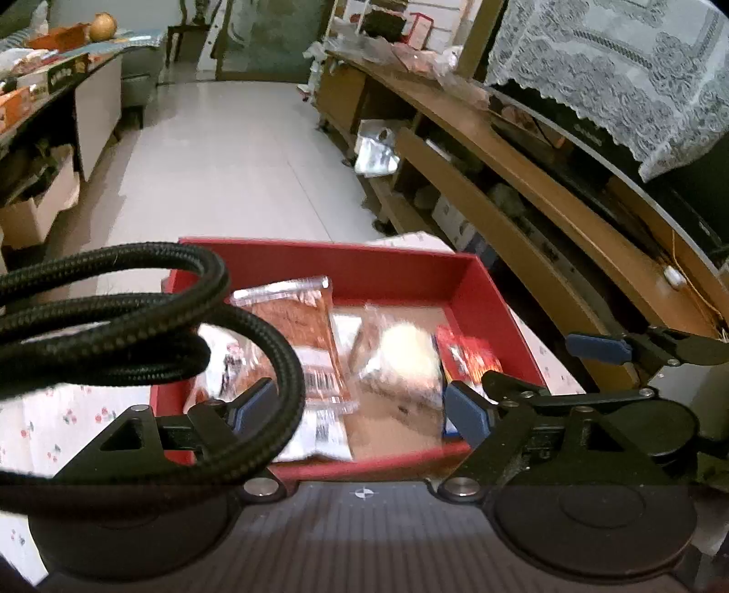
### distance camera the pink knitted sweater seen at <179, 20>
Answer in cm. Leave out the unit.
Pink knitted sweater not found.

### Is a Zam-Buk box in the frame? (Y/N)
N.

